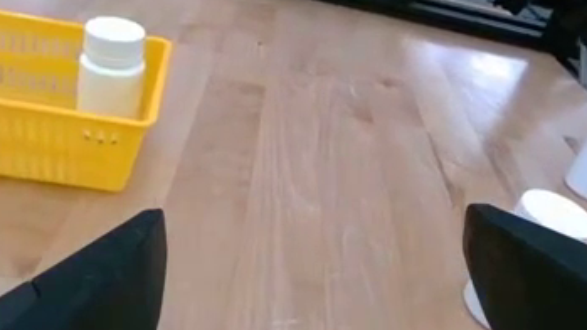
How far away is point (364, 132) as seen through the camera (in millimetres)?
435

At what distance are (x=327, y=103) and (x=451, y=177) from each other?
0.118 metres

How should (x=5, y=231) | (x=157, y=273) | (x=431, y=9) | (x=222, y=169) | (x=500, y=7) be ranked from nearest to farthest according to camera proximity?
(x=157, y=273) → (x=5, y=231) → (x=222, y=169) → (x=431, y=9) → (x=500, y=7)

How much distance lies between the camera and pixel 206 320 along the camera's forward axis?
252 millimetres

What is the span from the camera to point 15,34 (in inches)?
13.31

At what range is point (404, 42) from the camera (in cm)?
62.7

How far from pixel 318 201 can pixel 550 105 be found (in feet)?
1.133

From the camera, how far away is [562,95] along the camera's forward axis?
23.86 inches

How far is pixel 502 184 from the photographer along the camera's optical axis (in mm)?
418

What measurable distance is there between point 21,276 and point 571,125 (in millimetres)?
500

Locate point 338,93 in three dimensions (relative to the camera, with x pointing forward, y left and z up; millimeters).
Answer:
(479, -39, 63)

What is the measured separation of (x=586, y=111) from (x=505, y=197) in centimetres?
24.5

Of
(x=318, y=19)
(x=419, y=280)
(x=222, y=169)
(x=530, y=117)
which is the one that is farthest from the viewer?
(x=318, y=19)

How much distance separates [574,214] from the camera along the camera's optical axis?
0.879 feet

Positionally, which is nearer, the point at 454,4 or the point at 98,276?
the point at 98,276

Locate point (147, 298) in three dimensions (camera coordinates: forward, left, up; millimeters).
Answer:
(92, 25, -23)

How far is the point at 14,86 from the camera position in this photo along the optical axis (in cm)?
35.1

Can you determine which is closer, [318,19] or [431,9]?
[318,19]

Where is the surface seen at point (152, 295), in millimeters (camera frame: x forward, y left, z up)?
(95, 25, -22)

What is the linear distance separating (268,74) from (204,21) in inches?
4.59

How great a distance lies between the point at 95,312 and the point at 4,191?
0.822 feet

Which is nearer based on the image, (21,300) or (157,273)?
(21,300)

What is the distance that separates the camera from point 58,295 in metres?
0.069
